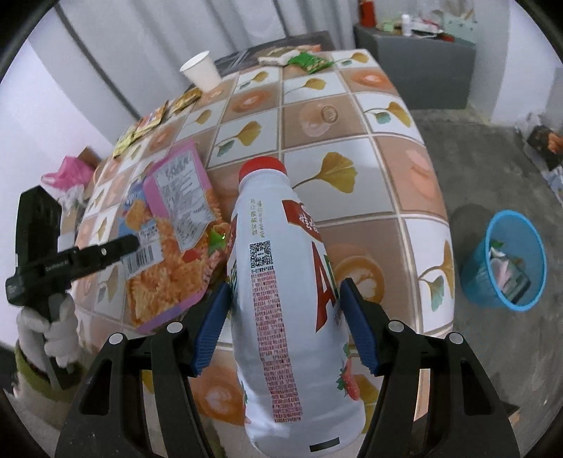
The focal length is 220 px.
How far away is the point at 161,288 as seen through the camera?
0.178 metres

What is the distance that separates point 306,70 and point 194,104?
0.799ft

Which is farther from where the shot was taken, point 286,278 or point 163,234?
point 163,234

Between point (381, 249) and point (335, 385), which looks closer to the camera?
point (335, 385)

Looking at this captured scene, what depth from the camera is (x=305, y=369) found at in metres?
0.080

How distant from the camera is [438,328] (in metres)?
0.119

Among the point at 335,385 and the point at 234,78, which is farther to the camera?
the point at 234,78

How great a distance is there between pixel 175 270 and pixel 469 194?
88.4cm

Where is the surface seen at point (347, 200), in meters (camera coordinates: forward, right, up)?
(0.172, 0.049, 0.025)

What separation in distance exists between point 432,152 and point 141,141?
0.982 meters

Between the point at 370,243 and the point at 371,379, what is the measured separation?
0.319 ft

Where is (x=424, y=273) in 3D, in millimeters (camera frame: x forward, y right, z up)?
(134, 100, -30)

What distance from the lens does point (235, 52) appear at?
70.5cm

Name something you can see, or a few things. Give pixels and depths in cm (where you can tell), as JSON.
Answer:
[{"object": "white drink bottle", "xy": [281, 299], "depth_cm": 9.4}, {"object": "blue bin", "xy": [507, 260]}, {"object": "white paper cup", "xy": [201, 70], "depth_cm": 33.3}]

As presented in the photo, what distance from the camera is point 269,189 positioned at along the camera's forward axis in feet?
0.440

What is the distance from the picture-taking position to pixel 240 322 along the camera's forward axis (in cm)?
9.6

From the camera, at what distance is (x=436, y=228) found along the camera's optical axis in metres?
0.152

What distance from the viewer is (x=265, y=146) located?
0.763ft
